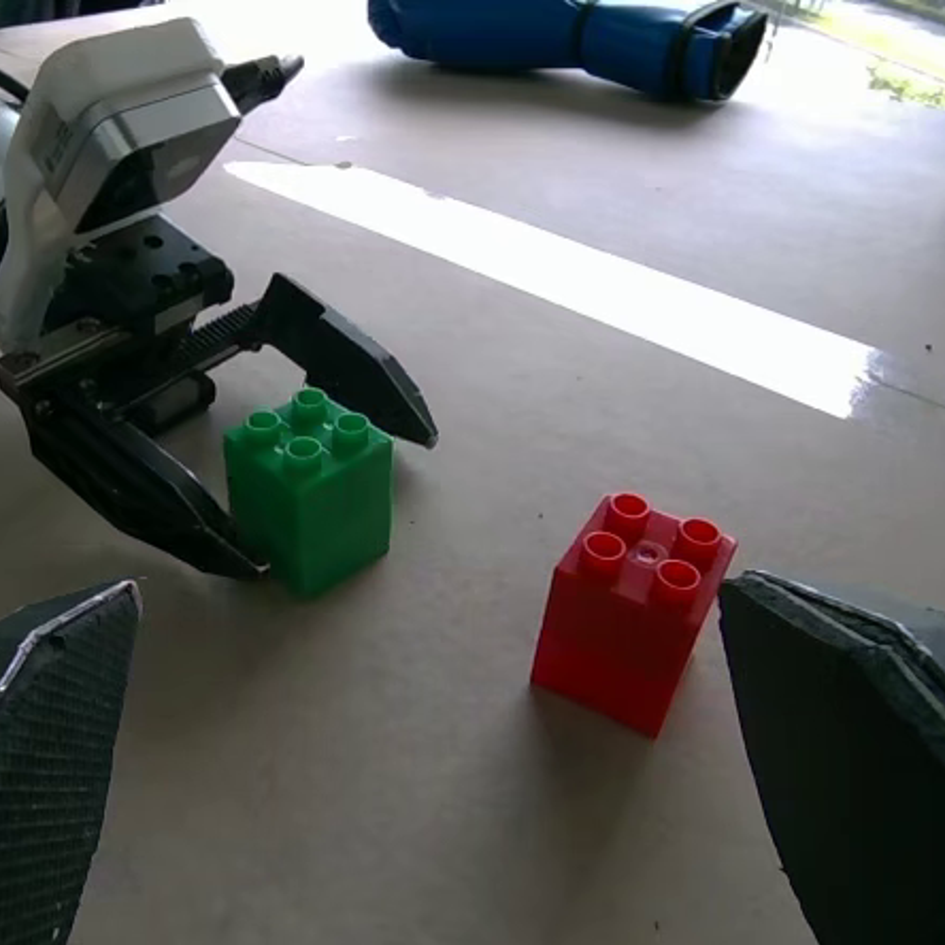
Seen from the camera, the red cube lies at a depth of 6.9 inches.
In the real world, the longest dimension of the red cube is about 1.8 inches.
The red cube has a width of 1.2 inches.
